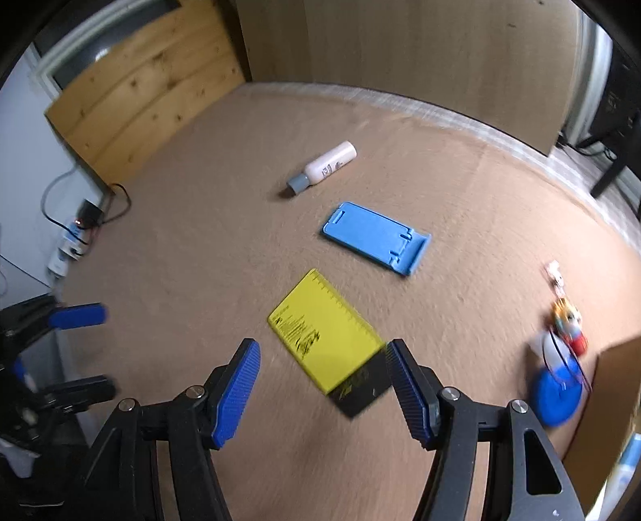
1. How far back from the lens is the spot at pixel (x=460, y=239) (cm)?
17.2 cm
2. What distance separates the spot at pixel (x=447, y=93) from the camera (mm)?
243 mm
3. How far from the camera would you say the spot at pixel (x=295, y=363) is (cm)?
15.7 cm
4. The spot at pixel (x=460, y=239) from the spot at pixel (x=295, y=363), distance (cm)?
15.2 cm
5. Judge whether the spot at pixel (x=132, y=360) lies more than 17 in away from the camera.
nope
